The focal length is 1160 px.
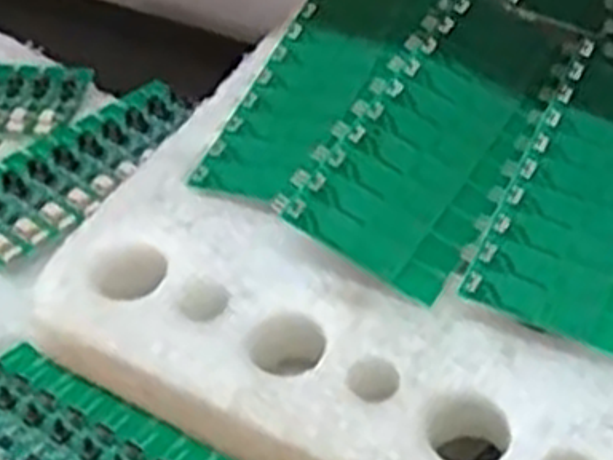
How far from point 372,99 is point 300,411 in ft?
0.433

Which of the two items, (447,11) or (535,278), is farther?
(447,11)

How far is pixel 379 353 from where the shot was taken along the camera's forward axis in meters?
0.392

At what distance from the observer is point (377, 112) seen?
445mm

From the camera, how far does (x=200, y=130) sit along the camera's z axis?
0.479 meters

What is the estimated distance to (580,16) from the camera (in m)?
0.470

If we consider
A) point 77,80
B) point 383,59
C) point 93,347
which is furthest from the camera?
point 77,80

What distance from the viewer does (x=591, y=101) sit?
0.444 meters

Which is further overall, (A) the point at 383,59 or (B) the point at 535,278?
(A) the point at 383,59

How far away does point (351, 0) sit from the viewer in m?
0.510

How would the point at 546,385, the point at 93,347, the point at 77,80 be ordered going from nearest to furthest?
1. the point at 546,385
2. the point at 93,347
3. the point at 77,80

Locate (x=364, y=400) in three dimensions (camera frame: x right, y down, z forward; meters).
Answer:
(0.019, 0.056, 0.381)

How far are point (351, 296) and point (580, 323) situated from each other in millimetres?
80

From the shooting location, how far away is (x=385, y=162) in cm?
43.2

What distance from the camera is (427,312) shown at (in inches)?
15.74

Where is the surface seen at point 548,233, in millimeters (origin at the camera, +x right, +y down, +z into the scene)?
(85, 1, 405)

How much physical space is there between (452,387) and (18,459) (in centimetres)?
15.1

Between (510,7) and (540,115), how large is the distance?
64 millimetres

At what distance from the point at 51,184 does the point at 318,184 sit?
15.1 cm

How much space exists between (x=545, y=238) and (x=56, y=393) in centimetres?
18.6

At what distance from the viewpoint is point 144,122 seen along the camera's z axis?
0.556 m

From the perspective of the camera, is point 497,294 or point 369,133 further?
point 369,133

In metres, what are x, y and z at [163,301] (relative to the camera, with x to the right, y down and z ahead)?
(-0.052, 0.026, 0.422)
